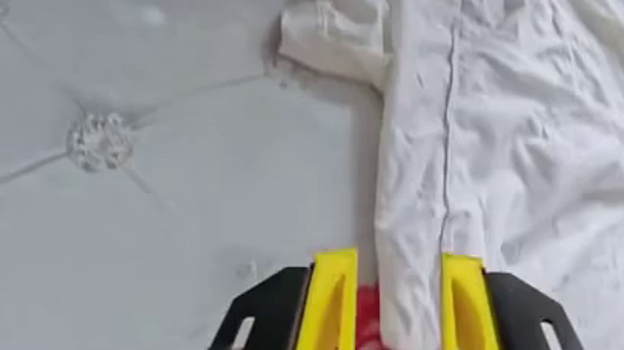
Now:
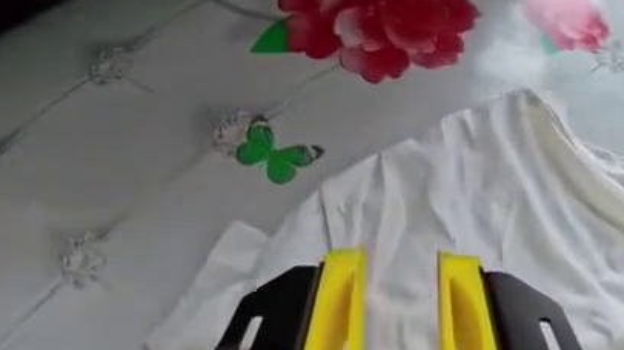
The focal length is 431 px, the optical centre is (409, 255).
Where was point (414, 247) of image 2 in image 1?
[429, 44]
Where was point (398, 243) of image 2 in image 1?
[419, 37]
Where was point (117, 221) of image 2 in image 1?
out of view
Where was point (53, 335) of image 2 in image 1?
out of view
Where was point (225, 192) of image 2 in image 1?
out of view
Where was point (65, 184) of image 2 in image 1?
out of view
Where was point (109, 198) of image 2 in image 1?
out of view
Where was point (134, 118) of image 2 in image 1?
out of view
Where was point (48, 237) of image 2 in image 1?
out of view
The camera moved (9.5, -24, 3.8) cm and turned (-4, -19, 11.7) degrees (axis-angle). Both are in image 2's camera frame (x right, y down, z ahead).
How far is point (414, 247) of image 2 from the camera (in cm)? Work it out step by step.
Match in image 1: (429, 44)
Lens distortion: too large to triangulate
Depth by eye ~ 32.1 cm
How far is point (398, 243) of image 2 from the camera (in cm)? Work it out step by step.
Match in image 1: (419, 37)
Lens distortion: too large to triangulate
Depth by eye ~ 32.0 cm
